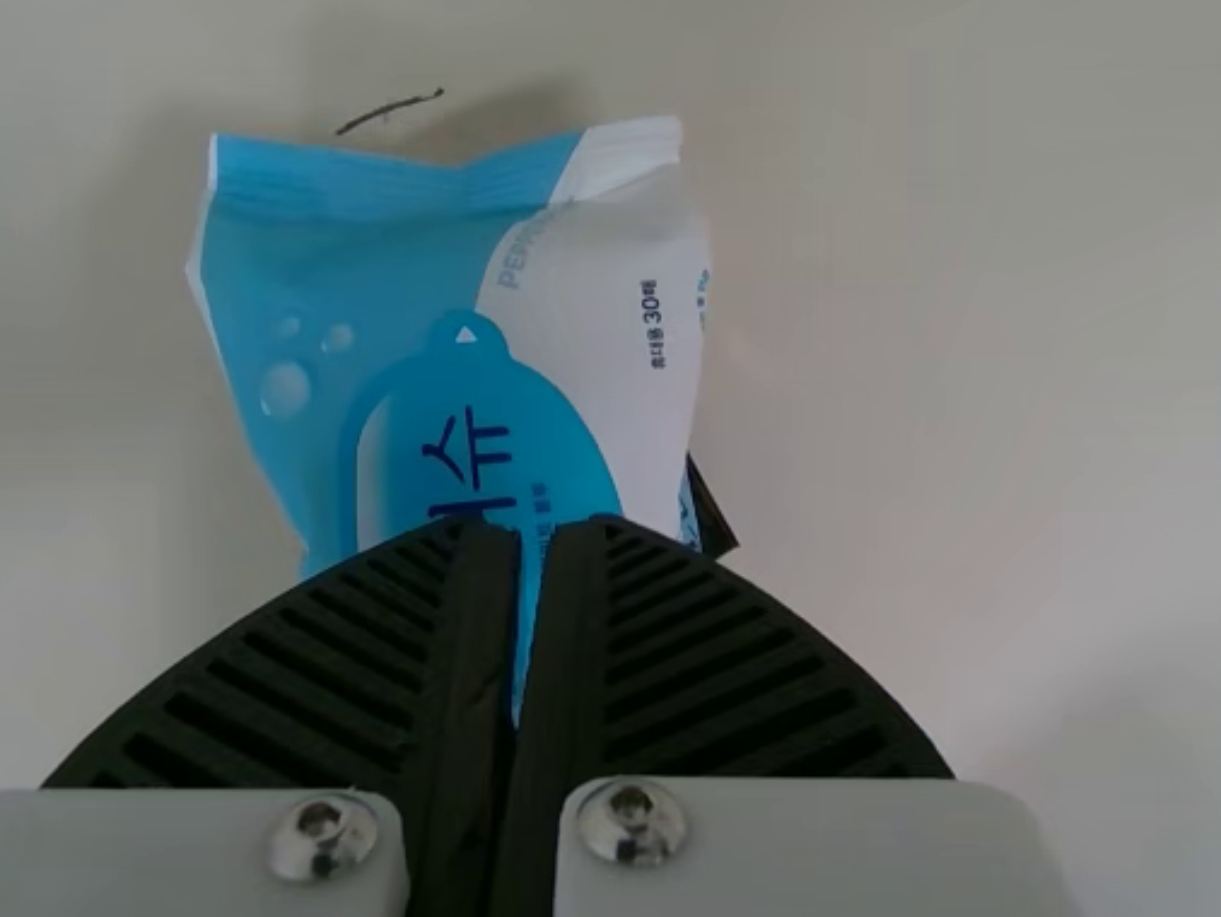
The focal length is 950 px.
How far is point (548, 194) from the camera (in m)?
0.16
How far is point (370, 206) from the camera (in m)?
0.16
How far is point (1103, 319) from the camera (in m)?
0.20
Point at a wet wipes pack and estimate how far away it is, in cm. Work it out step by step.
Pixel: (450, 341)
Edges: (246, 428), (692, 410)
Apparent span = sqrt((692 - 246)^2 + (428 - 410)^2) = 446 px
Real span ≈ 6.8 cm
Depth = focal length * real span / apparent span = 950 * 6.8 / 446 = 14.5 cm
